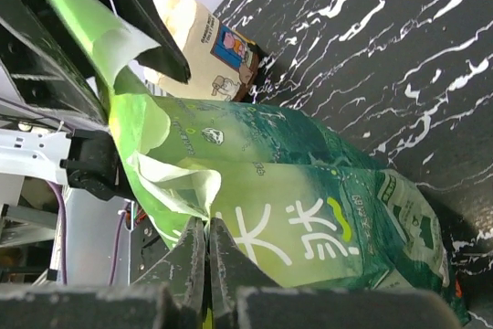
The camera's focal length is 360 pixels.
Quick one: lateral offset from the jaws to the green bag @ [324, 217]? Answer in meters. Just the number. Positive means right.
+0.058
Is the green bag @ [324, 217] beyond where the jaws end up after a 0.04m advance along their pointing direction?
No.
